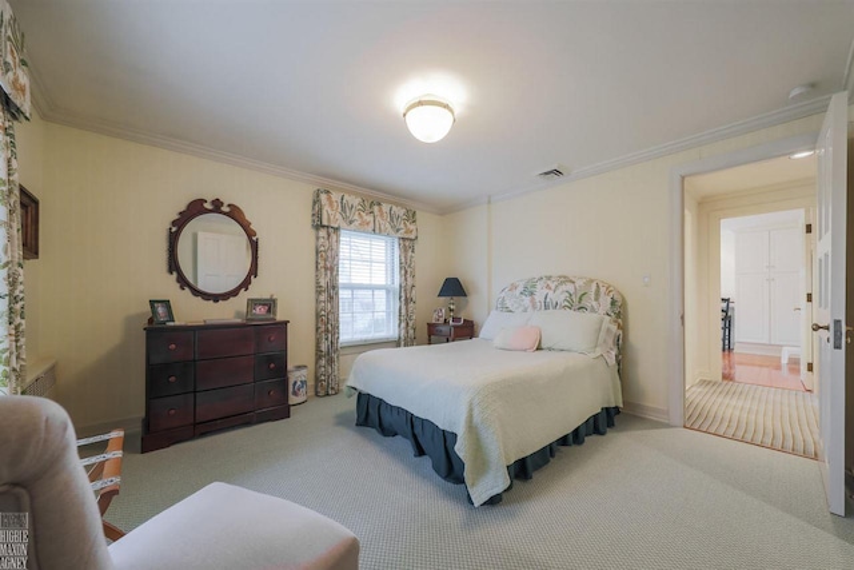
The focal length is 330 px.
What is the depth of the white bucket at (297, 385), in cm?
335.2
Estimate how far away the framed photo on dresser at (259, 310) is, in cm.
310.9
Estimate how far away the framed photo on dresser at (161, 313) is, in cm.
258.2
